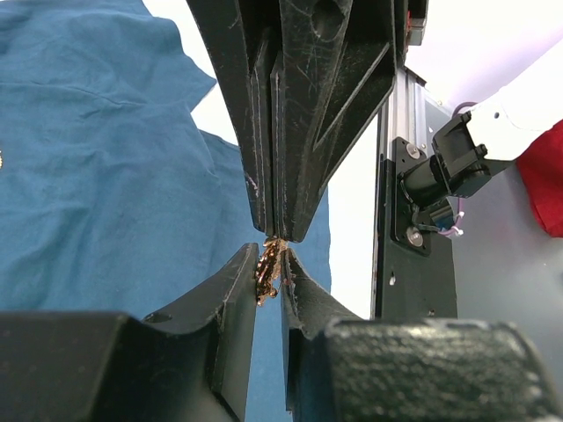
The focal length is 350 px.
Farther one, the tiny gold-orange brooch at (268, 268) or the spot at (437, 265)?
The spot at (437, 265)
Judging from the image, how far is the spot at (544, 47) from the spot at (92, 109)? Report lengths in centimeters.
72.4 centimeters
whats closer to the camera the spot at (92, 109) or the spot at (346, 160)
The spot at (92, 109)
If you measured straight from the tiny gold-orange brooch at (268, 268) to the spot at (251, 140) with a ruler, what would you get? Report lengths in centimeters.
5.0 centimeters
